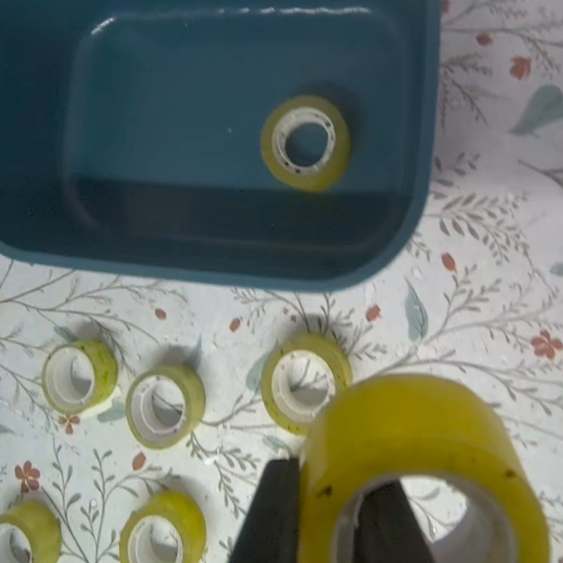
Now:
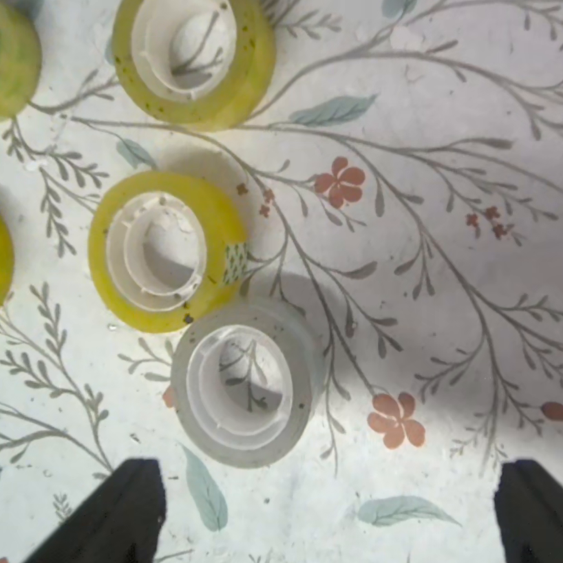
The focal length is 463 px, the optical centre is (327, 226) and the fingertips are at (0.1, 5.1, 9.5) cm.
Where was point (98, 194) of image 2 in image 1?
[256, 473]
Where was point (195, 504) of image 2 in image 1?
out of view
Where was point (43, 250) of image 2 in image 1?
[224, 516]
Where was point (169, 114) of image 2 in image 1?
[302, 429]
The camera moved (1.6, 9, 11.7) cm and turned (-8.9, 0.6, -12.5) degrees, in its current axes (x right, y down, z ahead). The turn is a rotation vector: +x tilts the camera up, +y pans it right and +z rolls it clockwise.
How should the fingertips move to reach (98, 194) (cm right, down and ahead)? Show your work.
Same point in image 1: (256, 473)
Lens distortion: small, but non-square pixels can throw off triangulation
Depth ≈ 17.0 cm
Right of the camera = (x − centre x) × depth ÷ focal length = (98 − 327) × 17.0 ÷ 463 = -8.4 cm
Down from the camera = (y − centre y) × depth ÷ focal length = (194 − 226) × 17.0 ÷ 463 = -1.2 cm
From the fingertips = (right, down, depth) − fingertips = (-8.4, -1.2, 17.0) − (0.1, 5.1, 9.5) = (-8.5, -6.3, 7.5) cm
Would the fingertips close on that exact spot? no
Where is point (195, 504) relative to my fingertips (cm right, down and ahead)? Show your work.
Same point in image 1: out of view, so can't triangulate
Depth ≈ 16.6 cm
Right of the camera ≈ -4.7 cm
Down from the camera ≈ 9.3 cm
From the fingertips = (right, down, depth) − fingertips = (-4.7, 9.3, 16.6) − (0.1, 5.1, 9.5) = (-4.8, 4.2, 7.1) cm
Would the fingertips close on that exact spot? no
